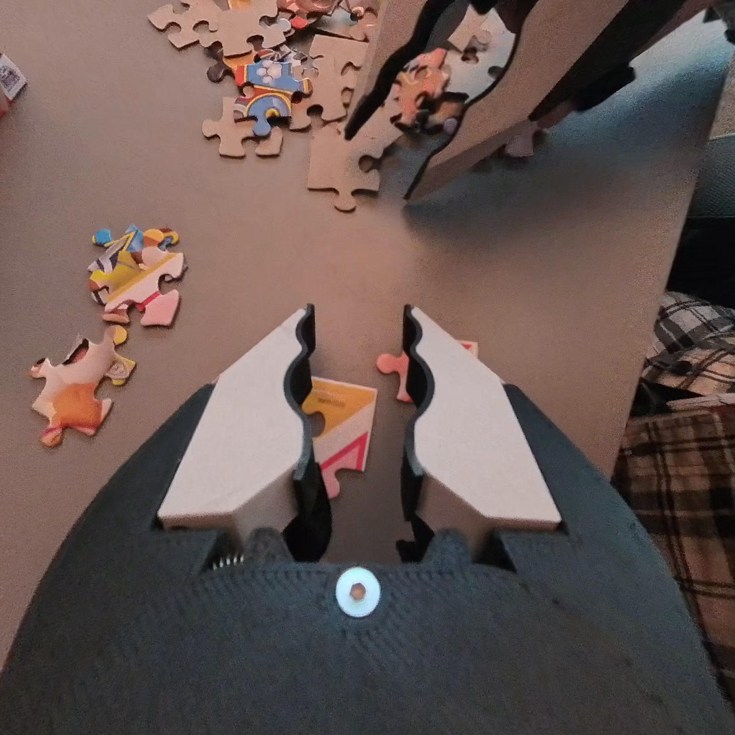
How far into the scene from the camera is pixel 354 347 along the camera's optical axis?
174 mm

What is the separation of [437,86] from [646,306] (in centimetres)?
16.8

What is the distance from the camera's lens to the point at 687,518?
214 millimetres

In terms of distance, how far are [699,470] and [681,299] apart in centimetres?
19.1

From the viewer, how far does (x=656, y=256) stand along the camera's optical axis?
19.2 centimetres

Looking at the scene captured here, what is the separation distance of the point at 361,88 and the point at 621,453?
0.280 m

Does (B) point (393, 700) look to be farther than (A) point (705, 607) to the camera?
No

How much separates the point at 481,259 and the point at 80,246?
0.210 meters

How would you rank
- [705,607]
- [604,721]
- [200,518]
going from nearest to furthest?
[604,721], [200,518], [705,607]

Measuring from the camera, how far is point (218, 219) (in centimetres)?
18.3

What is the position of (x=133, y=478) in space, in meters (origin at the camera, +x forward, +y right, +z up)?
(0.069, -0.046, -0.021)

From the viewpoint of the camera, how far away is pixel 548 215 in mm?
194

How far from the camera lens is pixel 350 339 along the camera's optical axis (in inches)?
6.88

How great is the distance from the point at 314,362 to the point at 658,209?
0.211 m

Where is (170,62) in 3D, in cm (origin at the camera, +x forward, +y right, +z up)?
(20.0, -11.9, 18.6)

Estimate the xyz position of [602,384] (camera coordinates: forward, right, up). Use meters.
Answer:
(0.177, 0.116, -0.007)

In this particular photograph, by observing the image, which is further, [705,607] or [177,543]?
[705,607]

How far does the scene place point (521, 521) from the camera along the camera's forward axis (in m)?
0.064

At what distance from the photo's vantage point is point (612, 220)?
0.640ft

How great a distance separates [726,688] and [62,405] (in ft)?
1.149

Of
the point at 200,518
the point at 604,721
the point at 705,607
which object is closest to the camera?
the point at 604,721

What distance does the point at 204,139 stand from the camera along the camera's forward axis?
192mm
